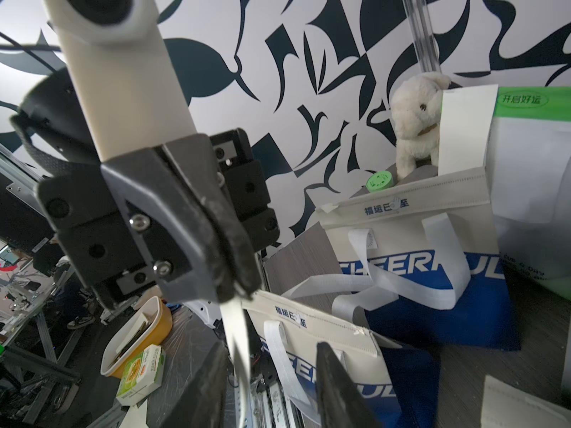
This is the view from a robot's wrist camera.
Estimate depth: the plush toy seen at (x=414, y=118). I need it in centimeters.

Roughly 53.2 cm.

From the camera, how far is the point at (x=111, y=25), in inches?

It's roughly 3.6 in from the lens.

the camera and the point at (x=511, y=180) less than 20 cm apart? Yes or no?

No

